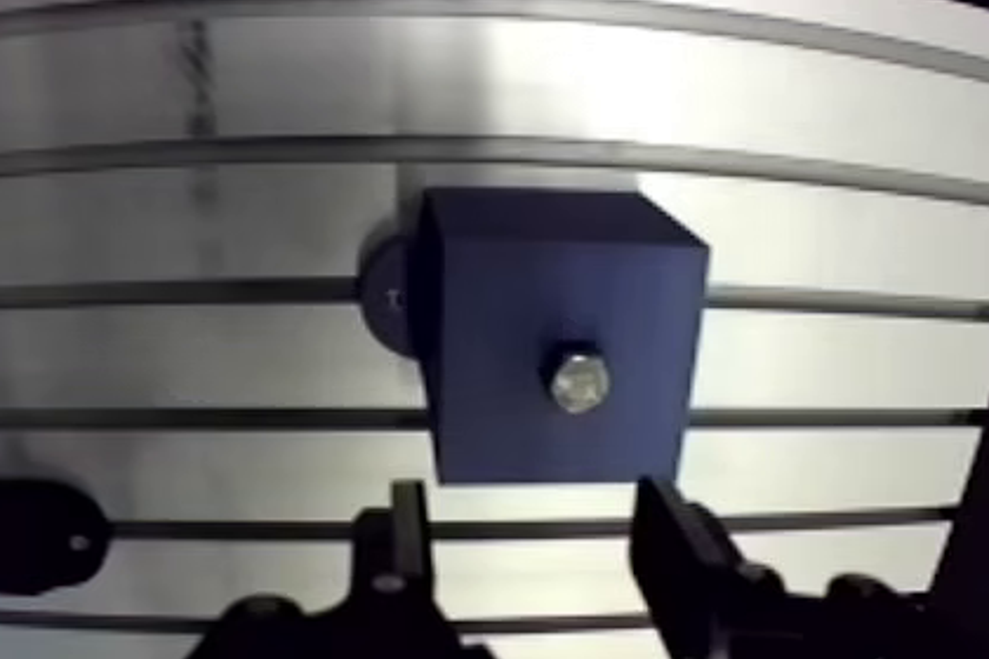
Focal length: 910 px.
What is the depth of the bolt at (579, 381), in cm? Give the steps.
Actual size ~ 1.7 cm
Opposite edges: (579, 351), (579, 413)
Size in the image = 413 - 351 = 62 px
Depth = focal length * actual size / size in the image = 910 * 1.7 / 62 = 25.0 cm
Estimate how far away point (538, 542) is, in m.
0.360
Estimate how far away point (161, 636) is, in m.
0.382
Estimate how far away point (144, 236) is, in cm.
30.1
